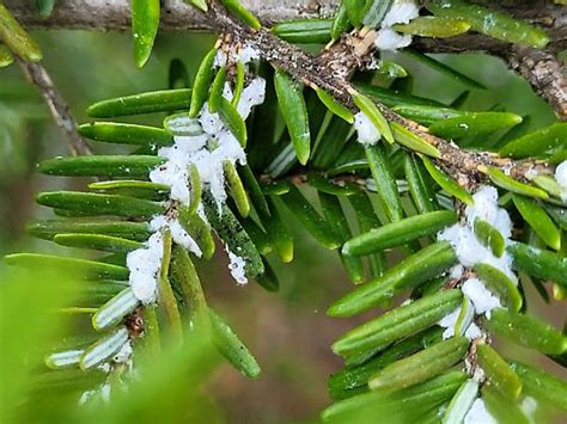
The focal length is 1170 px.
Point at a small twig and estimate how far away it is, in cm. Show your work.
Pixel: (55, 105)
Edge pixels: (18, 57), (86, 154)
Size in the image = sqrt((86 - 18)**2 + (154 - 57)**2) = 118 px
Physical size ~ 1.5 cm
Distance from the camera = focal length * physical size / size in the image = 1170 * 1.5 / 118 = 14.9 cm
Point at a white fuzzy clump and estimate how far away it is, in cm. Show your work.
Pixel: (208, 173)
Edge pixels: (144, 302), (254, 49)
Size in the image = sqrt((254 - 144)**2 + (302 - 49)**2) = 276 px
Physical size ~ 2.8 cm
Distance from the camera = focal length * physical size / size in the image = 1170 * 2.8 / 276 = 11.9 cm
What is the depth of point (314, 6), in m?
0.124
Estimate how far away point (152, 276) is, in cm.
11.4
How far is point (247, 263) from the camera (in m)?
0.120
